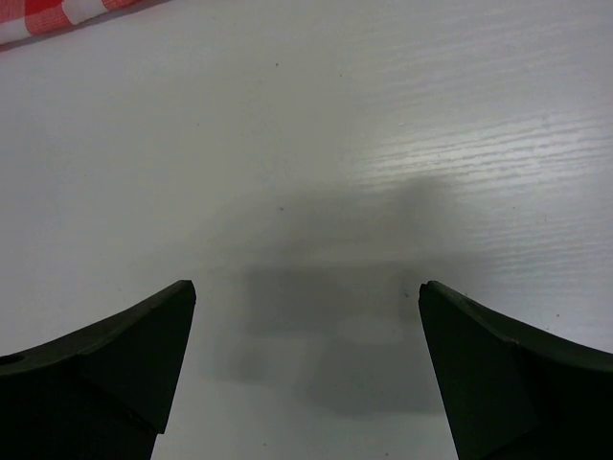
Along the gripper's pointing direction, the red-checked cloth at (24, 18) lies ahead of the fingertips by 16.4 cm.
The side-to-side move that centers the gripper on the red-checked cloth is 16.8 cm left.
